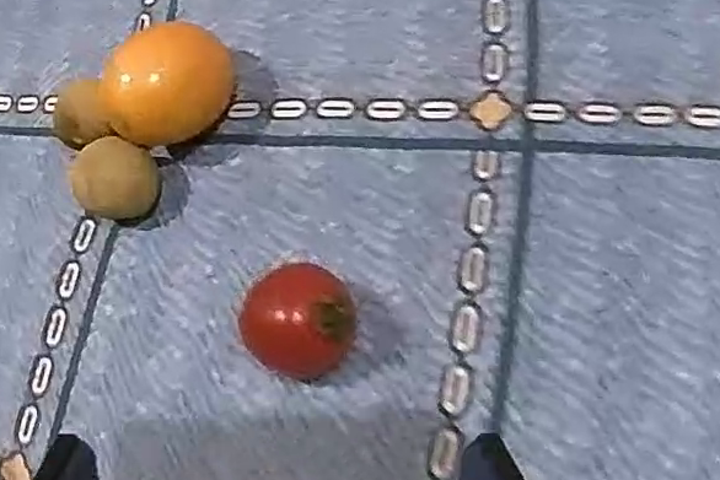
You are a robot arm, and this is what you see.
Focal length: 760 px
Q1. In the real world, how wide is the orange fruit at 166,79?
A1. I'd estimate 4.1 centimetres.

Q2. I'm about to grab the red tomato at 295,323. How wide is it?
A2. Approximately 2.9 centimetres.

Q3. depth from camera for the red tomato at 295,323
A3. Maybe 18.3 centimetres.

